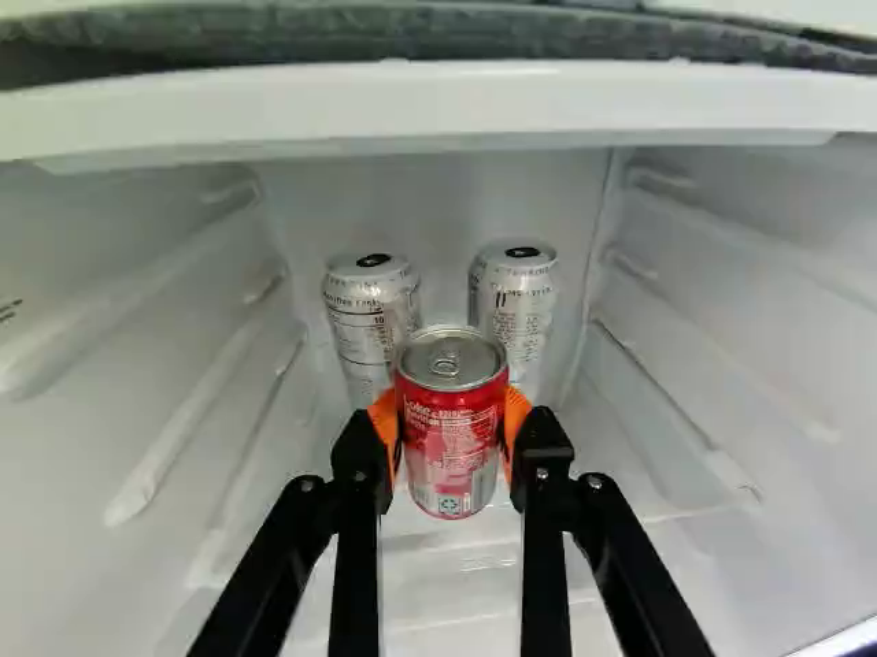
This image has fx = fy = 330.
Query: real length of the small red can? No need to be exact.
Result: 0.11 m
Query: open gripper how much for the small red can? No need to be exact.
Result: 0.05 m
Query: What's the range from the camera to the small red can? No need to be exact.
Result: 0.15 m
